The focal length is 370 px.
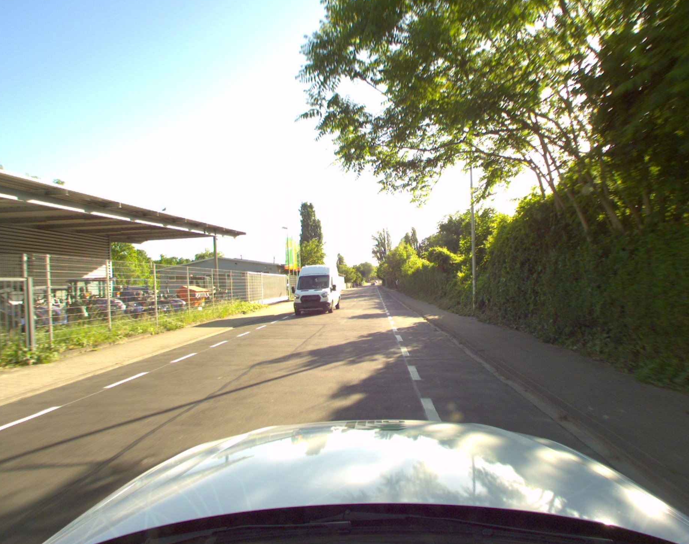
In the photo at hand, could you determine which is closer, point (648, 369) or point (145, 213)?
point (648, 369)

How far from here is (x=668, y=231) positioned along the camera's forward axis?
15.1 feet

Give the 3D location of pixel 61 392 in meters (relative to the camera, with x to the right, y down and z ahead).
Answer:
(-4.75, 2.02, 6.49)

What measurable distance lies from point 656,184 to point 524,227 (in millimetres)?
5392

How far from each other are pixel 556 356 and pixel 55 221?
827 inches

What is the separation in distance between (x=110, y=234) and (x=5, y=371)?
52.9 ft

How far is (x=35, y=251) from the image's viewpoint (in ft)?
66.6

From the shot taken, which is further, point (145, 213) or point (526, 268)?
point (145, 213)

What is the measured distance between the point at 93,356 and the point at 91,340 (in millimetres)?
1407

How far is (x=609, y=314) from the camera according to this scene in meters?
5.87

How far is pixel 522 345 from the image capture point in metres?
7.63

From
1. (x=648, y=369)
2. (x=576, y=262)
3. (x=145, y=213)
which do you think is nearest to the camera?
(x=648, y=369)

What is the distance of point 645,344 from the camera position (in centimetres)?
500

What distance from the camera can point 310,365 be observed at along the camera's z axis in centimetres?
704

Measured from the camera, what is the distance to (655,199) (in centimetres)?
468

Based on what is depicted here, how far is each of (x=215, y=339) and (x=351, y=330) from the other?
180 inches

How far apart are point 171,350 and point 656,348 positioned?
1132 centimetres

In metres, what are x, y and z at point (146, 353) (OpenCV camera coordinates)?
(-5.41, 2.23, 10.45)

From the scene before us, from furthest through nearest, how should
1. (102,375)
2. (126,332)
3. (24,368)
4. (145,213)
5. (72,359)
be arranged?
(145,213) > (126,332) > (72,359) > (24,368) > (102,375)

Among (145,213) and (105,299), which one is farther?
(145,213)

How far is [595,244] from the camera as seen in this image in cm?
644

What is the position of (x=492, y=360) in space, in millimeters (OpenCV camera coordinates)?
(2791, 1653, 6621)

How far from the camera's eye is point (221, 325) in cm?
1724
